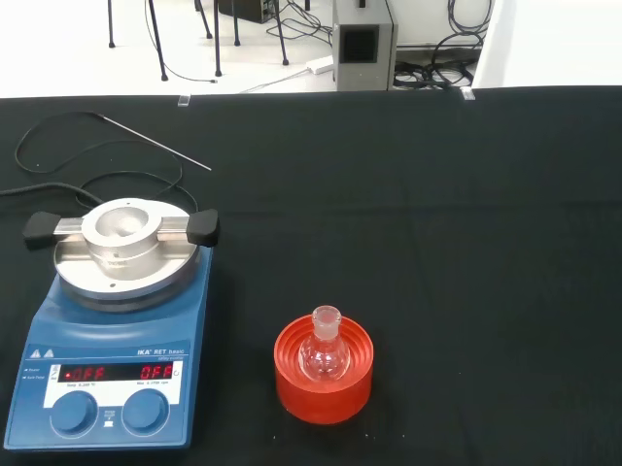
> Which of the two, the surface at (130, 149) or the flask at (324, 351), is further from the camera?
the surface at (130, 149)
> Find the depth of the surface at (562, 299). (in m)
approximately 0.681 m
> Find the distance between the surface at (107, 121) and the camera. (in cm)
approximately 97.2 cm
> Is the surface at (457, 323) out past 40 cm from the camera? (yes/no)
yes
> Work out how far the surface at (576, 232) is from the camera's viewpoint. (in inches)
approximately 30.4 in
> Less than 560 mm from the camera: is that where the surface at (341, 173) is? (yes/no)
no
